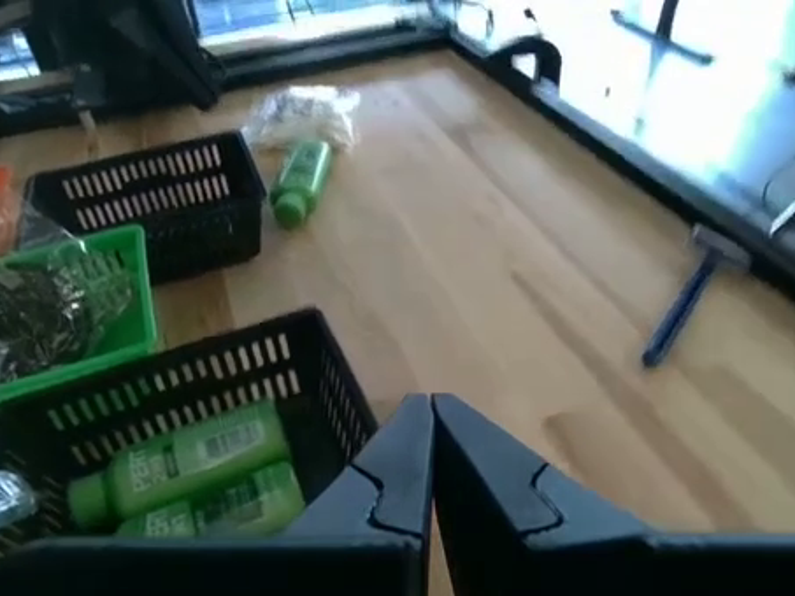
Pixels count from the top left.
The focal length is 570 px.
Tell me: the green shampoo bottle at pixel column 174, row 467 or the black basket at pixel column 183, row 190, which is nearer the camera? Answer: The green shampoo bottle.
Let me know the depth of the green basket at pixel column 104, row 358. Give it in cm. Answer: 26.2 cm.
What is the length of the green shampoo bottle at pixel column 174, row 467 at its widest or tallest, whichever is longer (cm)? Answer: 9.9 cm.
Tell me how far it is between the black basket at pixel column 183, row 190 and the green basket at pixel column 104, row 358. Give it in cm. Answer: 21.9 cm.
